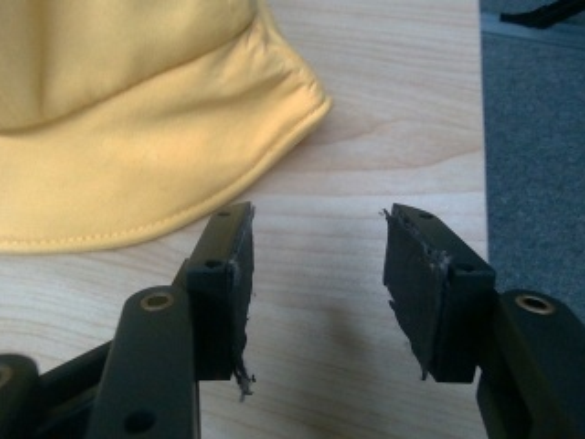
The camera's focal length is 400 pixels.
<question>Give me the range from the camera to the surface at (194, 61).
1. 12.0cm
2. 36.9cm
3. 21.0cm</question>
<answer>1.</answer>
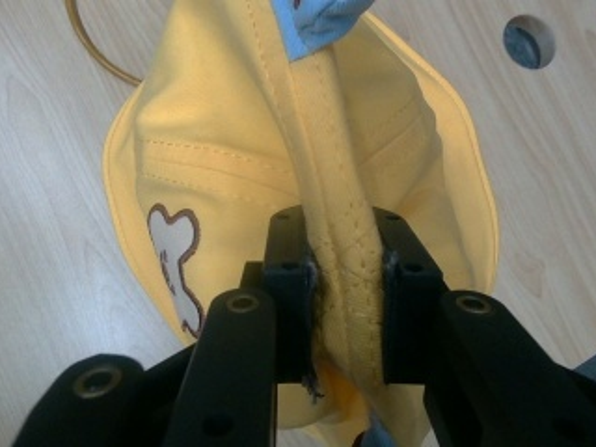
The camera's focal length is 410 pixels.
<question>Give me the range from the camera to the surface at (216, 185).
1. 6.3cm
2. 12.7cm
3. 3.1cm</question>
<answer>2.</answer>
